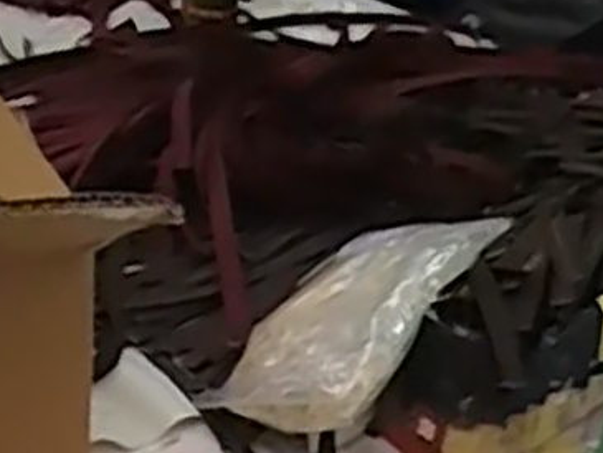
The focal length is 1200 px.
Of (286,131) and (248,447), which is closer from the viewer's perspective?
(248,447)

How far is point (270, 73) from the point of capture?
3.593 ft

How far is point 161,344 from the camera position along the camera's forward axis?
825 mm

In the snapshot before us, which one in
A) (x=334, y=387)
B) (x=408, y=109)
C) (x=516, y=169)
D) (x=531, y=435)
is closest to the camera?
(x=334, y=387)

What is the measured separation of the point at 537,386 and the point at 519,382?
1.5 centimetres

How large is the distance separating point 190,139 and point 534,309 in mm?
368

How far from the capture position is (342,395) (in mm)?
670

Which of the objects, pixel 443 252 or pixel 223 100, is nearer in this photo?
pixel 443 252

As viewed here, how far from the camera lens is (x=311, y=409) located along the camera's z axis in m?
0.677

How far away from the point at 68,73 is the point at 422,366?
56.2cm

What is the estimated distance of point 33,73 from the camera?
1186 mm

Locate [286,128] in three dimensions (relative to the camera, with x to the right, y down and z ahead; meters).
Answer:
(-0.012, -0.084, 1.030)

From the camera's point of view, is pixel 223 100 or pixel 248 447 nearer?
pixel 248 447

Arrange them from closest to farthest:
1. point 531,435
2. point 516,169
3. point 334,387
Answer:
point 334,387, point 531,435, point 516,169

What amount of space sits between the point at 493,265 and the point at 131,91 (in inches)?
17.63

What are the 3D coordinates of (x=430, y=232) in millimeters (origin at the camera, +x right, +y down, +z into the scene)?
(84, 4, 781)

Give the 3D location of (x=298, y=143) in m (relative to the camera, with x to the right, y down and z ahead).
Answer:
(-0.003, -0.071, 1.028)

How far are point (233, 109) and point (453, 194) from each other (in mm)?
206

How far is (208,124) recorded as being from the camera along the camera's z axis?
1.010 meters

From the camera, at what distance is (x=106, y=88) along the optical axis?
1.115 m

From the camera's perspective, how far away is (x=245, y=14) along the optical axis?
1476 millimetres

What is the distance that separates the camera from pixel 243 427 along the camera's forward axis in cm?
72.9

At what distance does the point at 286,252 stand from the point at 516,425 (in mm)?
231
